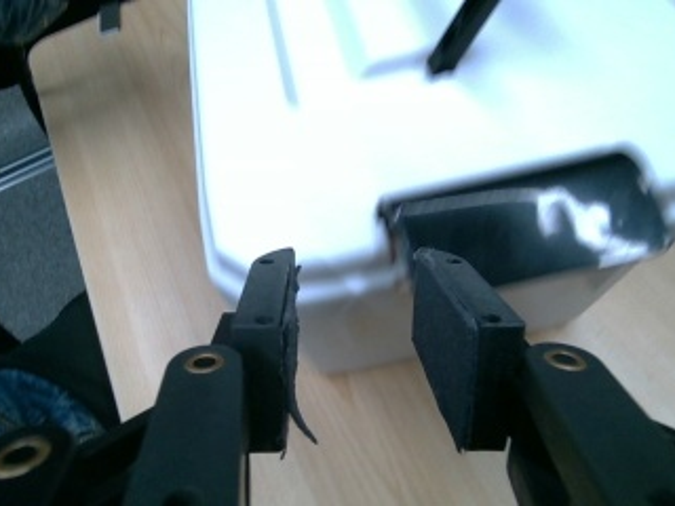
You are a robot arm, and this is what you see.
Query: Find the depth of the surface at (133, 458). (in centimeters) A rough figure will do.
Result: The depth is 6 centimeters.
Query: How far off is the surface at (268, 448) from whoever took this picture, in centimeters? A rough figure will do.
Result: Maybe 8 centimeters.
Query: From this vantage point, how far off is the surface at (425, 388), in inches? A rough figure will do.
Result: The camera is 10 inches from the surface at (425, 388).
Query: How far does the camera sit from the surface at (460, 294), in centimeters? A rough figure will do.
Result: Roughly 8 centimeters.
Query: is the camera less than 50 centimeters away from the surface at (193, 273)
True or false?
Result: true
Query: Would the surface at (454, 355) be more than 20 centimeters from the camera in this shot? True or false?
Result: false
